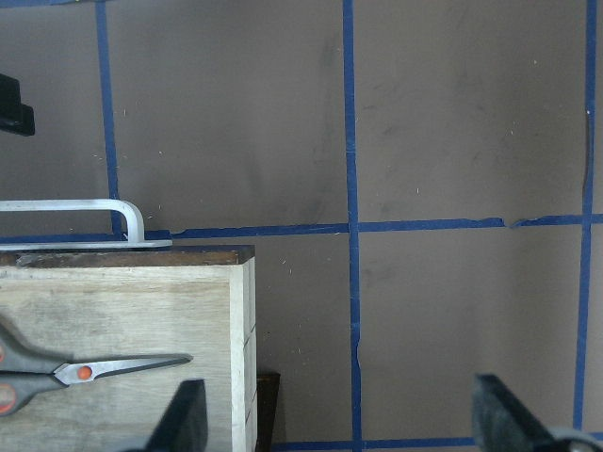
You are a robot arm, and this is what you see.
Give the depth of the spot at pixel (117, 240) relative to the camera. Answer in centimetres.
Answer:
Roughly 45.5 centimetres from the viewpoint.
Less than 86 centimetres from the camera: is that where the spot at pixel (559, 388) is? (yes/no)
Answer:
Yes
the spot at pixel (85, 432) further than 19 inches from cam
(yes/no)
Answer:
No
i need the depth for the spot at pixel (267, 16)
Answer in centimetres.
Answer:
It's roughly 42.5 centimetres from the lens.
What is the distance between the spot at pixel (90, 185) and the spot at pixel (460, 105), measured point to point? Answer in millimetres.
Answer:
Roughly 381 millimetres.
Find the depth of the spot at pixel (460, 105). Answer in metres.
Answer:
Roughly 0.433 metres.
